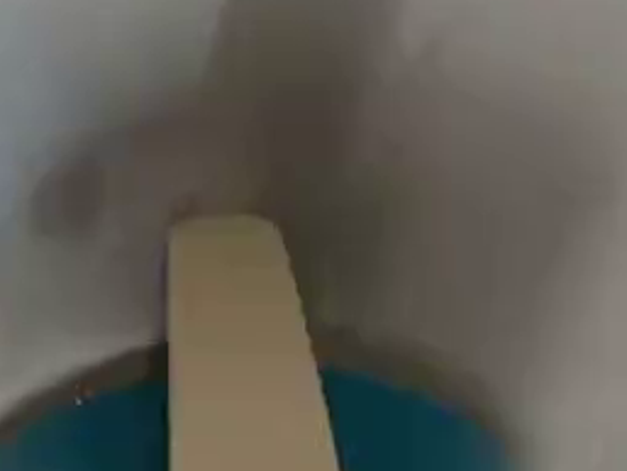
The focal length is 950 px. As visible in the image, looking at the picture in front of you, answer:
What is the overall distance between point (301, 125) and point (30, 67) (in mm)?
73

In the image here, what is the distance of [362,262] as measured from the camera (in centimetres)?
28.6

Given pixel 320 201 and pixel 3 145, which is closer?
pixel 3 145

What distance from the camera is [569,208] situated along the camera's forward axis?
288 millimetres

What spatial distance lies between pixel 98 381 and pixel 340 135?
110 millimetres

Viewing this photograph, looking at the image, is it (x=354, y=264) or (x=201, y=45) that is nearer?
(x=201, y=45)

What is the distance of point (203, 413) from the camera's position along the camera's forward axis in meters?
0.199

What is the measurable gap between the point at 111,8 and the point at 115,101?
2.5 centimetres

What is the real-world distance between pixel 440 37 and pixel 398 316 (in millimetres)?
92

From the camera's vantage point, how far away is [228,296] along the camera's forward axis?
23.4cm

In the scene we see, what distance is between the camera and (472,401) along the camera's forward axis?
0.325 meters

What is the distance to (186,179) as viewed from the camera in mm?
260

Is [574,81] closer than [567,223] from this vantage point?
Yes

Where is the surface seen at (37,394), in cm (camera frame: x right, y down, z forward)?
(-8.7, 5.0, 29.2)

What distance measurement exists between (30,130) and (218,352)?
8.1cm

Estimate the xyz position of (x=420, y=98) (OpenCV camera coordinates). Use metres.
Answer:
(0.029, -0.037, 0.259)

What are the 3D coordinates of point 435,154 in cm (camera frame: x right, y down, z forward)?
(3.4, -2.3, 27.0)

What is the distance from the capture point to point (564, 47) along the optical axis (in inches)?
10.16

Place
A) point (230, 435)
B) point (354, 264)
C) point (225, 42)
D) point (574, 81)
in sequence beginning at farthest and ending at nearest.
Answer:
point (354, 264) → point (574, 81) → point (225, 42) → point (230, 435)

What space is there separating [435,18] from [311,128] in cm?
4.3

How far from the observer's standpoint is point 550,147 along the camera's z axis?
27.5cm

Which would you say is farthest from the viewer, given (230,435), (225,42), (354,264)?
(354,264)

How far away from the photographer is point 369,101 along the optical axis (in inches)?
10.13
